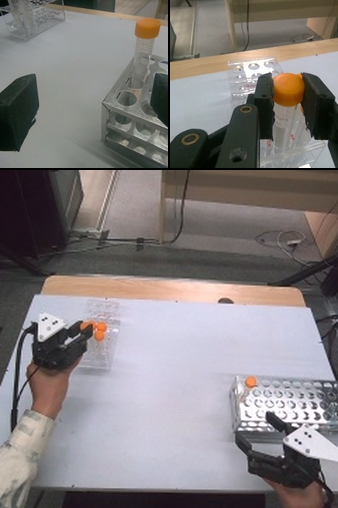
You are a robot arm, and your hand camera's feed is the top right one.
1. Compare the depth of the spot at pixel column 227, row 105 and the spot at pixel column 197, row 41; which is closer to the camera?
the spot at pixel column 227, row 105
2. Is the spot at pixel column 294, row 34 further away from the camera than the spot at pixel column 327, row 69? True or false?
true
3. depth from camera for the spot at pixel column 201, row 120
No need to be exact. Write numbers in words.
two hundred forty-seven millimetres
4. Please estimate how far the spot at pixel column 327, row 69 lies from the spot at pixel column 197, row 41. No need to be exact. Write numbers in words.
one thousand eight hundred three millimetres
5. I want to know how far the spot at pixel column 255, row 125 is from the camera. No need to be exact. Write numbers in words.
sixty-one millimetres
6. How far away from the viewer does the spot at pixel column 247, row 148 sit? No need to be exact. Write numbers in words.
fifty-one millimetres
